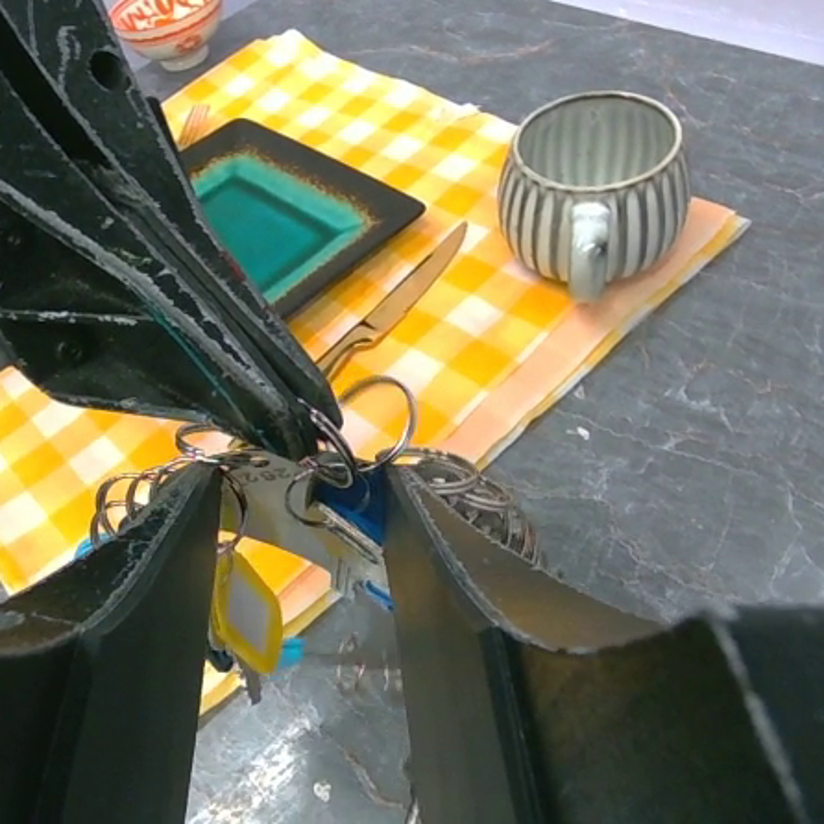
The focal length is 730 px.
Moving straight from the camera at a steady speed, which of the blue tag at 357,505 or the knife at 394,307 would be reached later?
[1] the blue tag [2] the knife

[2]

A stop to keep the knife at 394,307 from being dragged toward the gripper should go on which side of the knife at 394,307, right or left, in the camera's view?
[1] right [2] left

[2]

